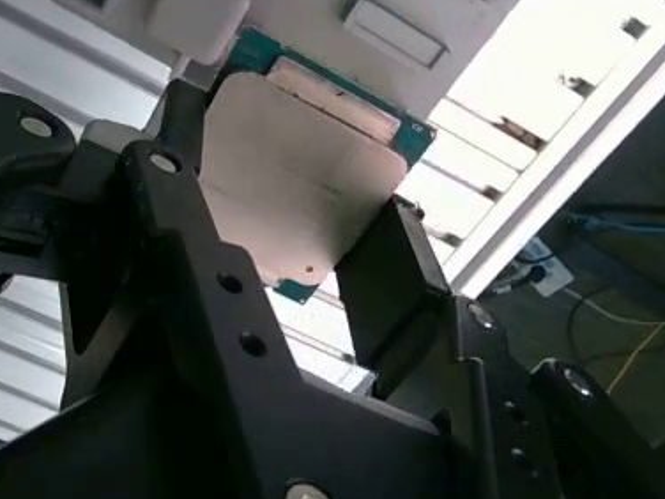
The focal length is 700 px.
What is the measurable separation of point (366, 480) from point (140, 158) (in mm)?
58

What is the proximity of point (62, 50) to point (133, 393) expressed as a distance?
13.51 inches

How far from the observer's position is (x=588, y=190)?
4.562ft

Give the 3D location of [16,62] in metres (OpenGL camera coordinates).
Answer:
(-0.177, 0.105, -0.370)

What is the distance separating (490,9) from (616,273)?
122.3 centimetres

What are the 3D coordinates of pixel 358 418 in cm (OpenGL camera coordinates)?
(0.3, -2.1, -9.1)

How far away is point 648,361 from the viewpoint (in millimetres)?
1687

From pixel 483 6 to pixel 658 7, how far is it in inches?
3.76

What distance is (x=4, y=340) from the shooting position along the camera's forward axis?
48.6cm

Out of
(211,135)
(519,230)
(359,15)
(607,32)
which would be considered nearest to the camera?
(211,135)

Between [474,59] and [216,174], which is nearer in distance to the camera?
[216,174]

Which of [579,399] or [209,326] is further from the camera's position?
[579,399]

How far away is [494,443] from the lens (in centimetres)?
9.2

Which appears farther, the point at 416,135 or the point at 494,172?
the point at 494,172

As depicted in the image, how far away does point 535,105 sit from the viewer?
1.353ft

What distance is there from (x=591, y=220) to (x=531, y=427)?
137.1cm

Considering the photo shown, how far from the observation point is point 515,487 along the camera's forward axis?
86mm

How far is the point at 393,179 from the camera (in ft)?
0.492

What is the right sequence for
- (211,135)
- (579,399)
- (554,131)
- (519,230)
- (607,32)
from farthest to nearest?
(519,230) → (554,131) → (607,32) → (211,135) → (579,399)

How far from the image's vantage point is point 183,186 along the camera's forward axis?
0.106m

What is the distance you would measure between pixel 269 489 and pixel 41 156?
0.060 meters

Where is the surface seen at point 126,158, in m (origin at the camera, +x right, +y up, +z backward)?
(-0.033, 0.015, -0.108)

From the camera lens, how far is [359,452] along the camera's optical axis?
8.6 centimetres
